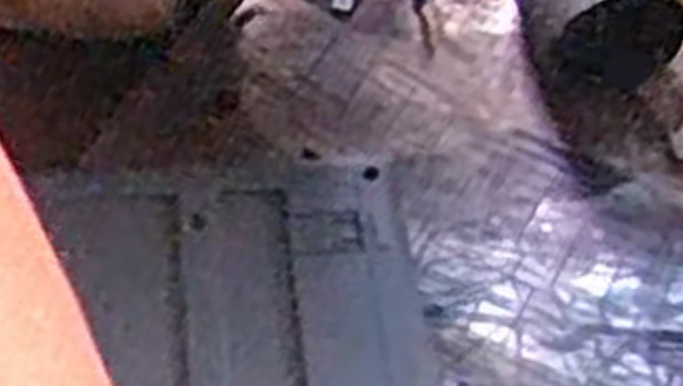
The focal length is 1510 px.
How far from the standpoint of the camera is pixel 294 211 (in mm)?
533

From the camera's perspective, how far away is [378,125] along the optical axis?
1.877 ft

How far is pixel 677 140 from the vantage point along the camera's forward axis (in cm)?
57.0

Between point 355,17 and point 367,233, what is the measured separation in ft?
0.38

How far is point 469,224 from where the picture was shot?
21.74 inches

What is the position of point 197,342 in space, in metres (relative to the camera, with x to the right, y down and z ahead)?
(-0.047, 0.048, 0.498)

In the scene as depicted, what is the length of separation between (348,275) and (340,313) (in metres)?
0.02

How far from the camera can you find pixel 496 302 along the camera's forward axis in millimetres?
531

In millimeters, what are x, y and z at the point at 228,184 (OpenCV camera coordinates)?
(-40, -3, 542)

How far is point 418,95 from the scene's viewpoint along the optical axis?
0.59m

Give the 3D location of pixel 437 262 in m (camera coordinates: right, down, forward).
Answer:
(0.034, 0.025, 0.539)

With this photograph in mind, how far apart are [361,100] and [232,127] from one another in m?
0.05

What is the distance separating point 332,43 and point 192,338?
15.7cm

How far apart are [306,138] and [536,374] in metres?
0.12

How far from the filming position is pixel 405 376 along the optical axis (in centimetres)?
49.9

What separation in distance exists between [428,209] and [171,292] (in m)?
0.10

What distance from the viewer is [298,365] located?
49.2 cm

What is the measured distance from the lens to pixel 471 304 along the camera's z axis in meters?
0.53
